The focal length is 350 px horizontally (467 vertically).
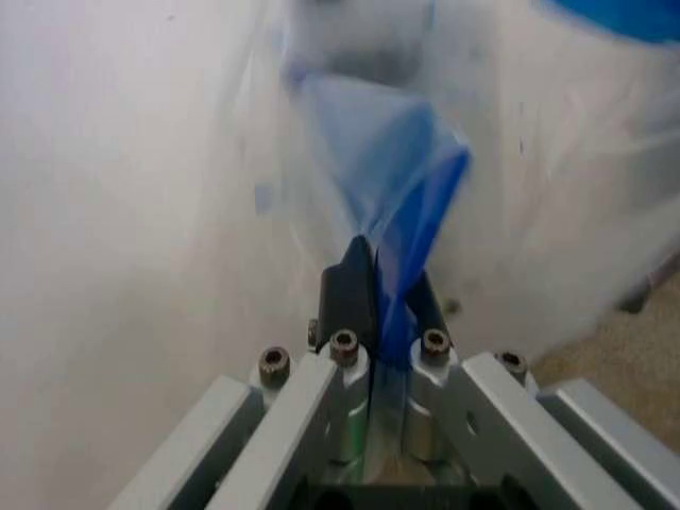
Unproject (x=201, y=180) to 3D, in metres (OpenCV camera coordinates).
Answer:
(-0.128, -0.055, 0.322)

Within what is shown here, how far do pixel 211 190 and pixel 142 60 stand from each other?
3.81 inches

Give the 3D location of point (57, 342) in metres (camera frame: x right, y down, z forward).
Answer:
(-0.270, 0.061, 0.329)

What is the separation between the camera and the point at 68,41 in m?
0.251

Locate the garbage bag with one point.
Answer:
[409, 223]

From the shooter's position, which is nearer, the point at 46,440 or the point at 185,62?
the point at 185,62

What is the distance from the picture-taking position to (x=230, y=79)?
0.295m

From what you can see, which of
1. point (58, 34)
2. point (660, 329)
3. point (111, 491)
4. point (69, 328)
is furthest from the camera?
point (660, 329)

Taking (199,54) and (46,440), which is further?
(46,440)

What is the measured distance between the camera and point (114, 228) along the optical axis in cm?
31.0

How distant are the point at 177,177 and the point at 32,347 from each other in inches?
7.28

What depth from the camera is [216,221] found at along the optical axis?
0.342 metres

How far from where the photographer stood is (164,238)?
0.330m

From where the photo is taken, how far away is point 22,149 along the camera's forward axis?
26.4cm

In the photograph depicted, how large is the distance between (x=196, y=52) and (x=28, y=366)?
27.6 centimetres

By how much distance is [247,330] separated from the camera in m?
0.403

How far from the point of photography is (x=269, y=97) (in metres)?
0.309

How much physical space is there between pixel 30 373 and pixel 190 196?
0.204 m
